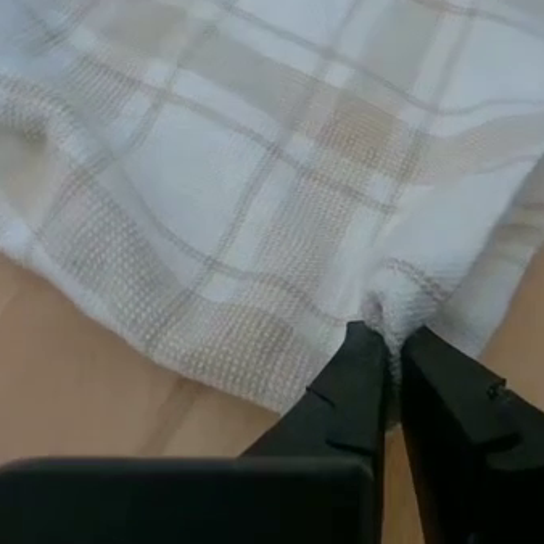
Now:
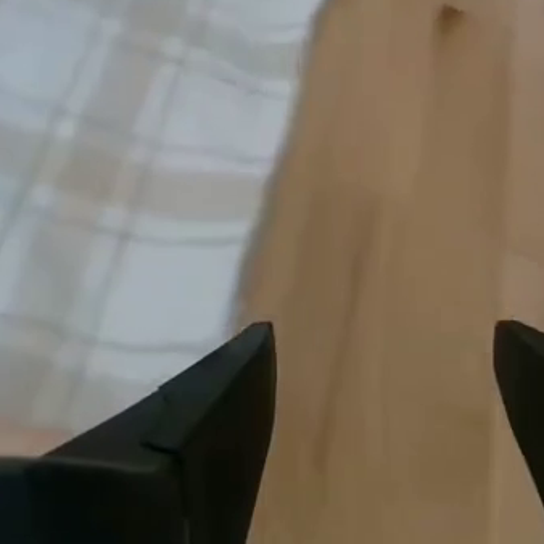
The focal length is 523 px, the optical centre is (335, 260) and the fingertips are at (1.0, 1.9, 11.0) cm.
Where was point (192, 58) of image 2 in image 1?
[484, 9]
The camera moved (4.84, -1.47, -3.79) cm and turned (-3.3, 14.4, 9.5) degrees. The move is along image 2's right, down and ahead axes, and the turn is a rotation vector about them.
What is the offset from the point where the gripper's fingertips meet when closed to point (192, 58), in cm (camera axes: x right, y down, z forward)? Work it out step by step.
Match in image 1: (484, 9)
Lens distortion: small
With the camera's turn undone = (484, 9) rotated by (3.3, -14.4, -9.5) degrees = (306, -32)
Parallax in x = 306 - 192 = 114 px
Pixels from centre = 306 - 335 = -29 px
Depth = (focal length * move right - pixels from centre * move ahead) / parallax = (523 * 4.84 - (-29) * (-3.79)) / 114 = (2531.32 - 109.91) / 114 = 2421.41 / 114 = 21.2 cm
Right of the camera = (x - centre x) * depth / focal length = (192 - 335) * 21.2 / 523 = -5.8 cm
Down from the camera = (y - centre y) * depth / focal length = (58 - 260) * 21.2 / 523 = -8.2 cm
Offset = (right, down, depth) - fingertips = (-5.8, -8.2, 21.2) - (1.0, 1.9, 11.0) = (-6.8, -10.1, 10.2) cm
Between the fingers? no
